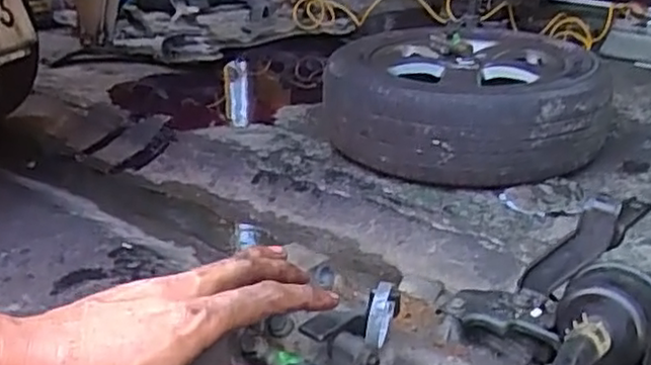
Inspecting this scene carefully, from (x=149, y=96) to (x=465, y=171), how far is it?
1349mm

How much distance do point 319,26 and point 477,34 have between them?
36.91 inches

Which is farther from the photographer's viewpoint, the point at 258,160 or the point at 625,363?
the point at 258,160

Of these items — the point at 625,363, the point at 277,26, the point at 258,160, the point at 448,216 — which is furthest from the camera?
the point at 277,26

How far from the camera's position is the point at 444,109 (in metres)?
1.441

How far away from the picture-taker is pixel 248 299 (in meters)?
0.372

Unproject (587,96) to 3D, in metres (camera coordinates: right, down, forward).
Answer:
(0.553, -0.182, 1.480)

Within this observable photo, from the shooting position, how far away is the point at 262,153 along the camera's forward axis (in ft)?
5.701

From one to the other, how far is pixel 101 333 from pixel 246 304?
0.073 metres

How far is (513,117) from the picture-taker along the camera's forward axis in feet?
4.722

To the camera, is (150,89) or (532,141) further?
(150,89)

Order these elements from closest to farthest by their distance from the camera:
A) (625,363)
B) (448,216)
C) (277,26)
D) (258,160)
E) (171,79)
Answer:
(625,363)
(448,216)
(258,160)
(171,79)
(277,26)

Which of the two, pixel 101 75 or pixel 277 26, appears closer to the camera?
pixel 101 75

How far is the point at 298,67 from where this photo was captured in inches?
111.17

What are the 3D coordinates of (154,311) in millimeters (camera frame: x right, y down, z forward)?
(-85, 65, 353)

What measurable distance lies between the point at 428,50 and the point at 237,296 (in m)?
1.535

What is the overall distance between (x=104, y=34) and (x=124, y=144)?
11.82 inches

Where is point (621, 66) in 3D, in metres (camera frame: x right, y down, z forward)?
(1.001, -0.394, 2.372)

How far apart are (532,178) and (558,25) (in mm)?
1204

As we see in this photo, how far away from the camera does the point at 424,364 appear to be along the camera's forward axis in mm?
417

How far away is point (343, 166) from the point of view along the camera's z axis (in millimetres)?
1634

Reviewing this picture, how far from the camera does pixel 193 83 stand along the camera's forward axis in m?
2.414

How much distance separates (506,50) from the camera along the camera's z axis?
6.068 ft
